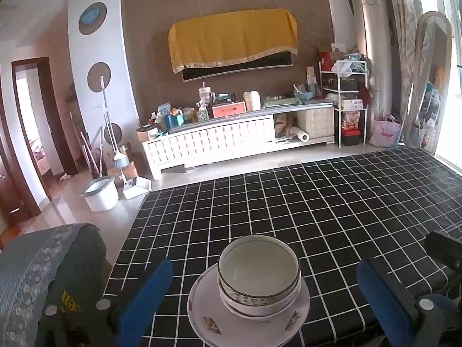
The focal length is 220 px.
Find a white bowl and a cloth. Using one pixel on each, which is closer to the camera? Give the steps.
White bowl: pixel (259, 268), depth ~ 24.6 cm
Cloth: pixel (229, 38), depth ~ 154.8 cm
Compare the depths: 24.6 < 154.8
Answer: white bowl
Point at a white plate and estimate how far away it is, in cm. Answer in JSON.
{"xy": [253, 342], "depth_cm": 23.1}
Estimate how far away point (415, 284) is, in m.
0.293
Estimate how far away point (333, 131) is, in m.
1.942
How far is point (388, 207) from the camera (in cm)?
48.9
